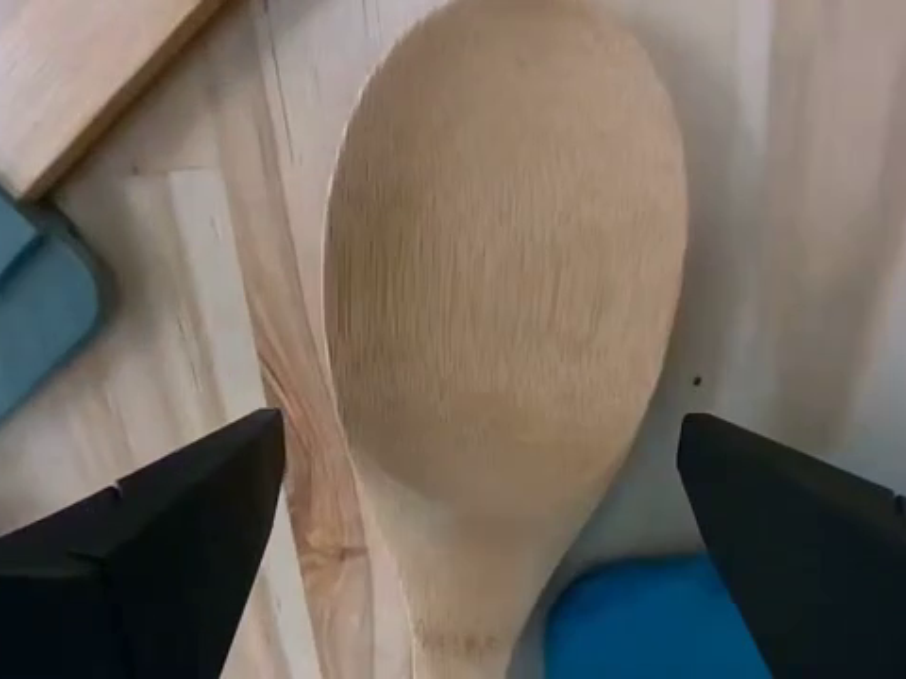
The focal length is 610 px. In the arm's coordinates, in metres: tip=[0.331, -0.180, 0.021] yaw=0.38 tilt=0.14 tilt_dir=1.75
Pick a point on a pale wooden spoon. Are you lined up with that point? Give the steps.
Pale wooden spoon: pixel (503, 283)
Spot straight below the gripper: (482, 442)
Error right in the picture ≈ 0.003 m
Error up in the picture ≈ 0.030 m
Picture right, in the arm's axes = (cos(yaw), sin(yaw)) = (cos(0.38), sin(0.38)) = (0.929, 0.371)
Picture up, in the arm's axes = (-sin(yaw), cos(yaw)) = (-0.371, 0.929)
Move = error right · picture right + error up · picture up = 0.003 · (0.929, 0.371) + 0.030 · (-0.371, 0.929) = (-0.008, 0.029) m
New position = tip + move = (0.331, -0.180) + (-0.008, 0.029) = (0.323, -0.151) m
Distance to move = √((-0.008)² + 0.029²) = 0.030 m
Lined up (within 0.02 m)? 0.030 ≥ 0.02, so no
